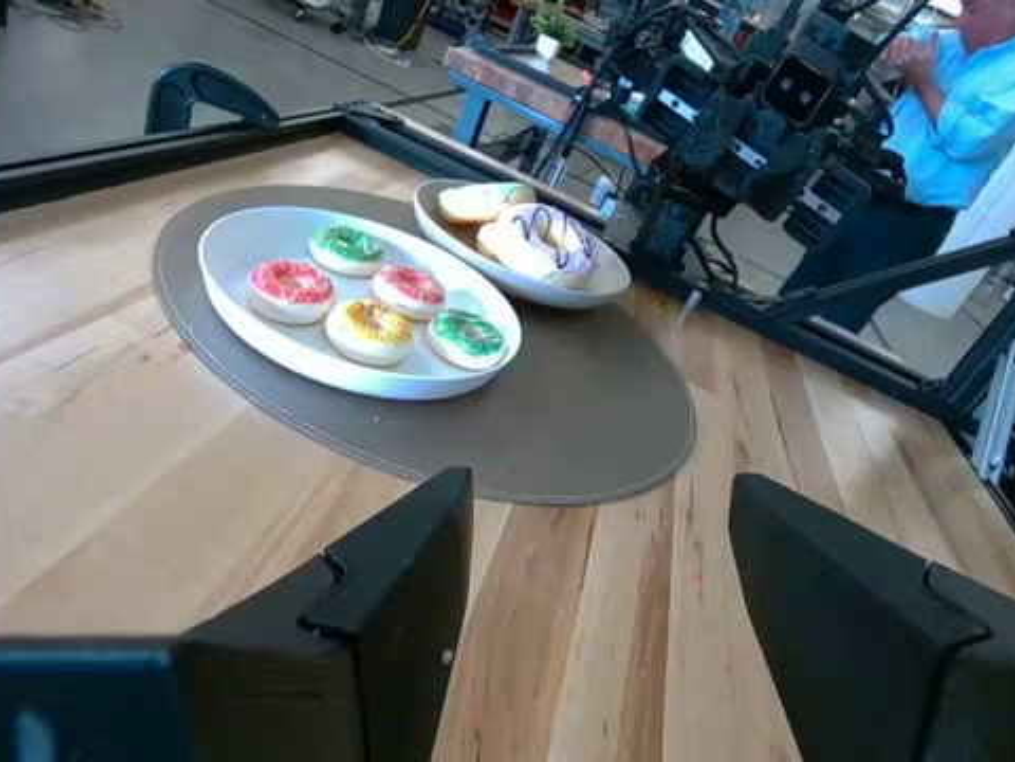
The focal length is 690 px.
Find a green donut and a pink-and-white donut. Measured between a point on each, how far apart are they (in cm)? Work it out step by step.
Green donut: at (341, 240), depth ≈ 47.6 cm
Pink-and-white donut: at (288, 284), depth ≈ 40.1 cm
Offset across the image ≈ 4.3 cm
Depth offset = 47.6 − 40.1 = 7.5 cm
Straight-line distance = √(offset across the image² + depth offset²) = √(4.3² + 7.5²) = 8.6 cm
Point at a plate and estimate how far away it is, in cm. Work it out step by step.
Location: (261, 233)
Edge pixels: (200, 253), (513, 357)
Size in the image = √((513 − 200)² + (357 − 253)²) = 330 px
Actual size ≈ 19.4 cm
Distance = focal length × actual size ÷ size in the image = 690 × 19.4 ÷ 330 = 40.6 cm
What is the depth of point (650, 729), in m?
0.278
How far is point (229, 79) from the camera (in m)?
0.593
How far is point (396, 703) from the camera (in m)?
0.068
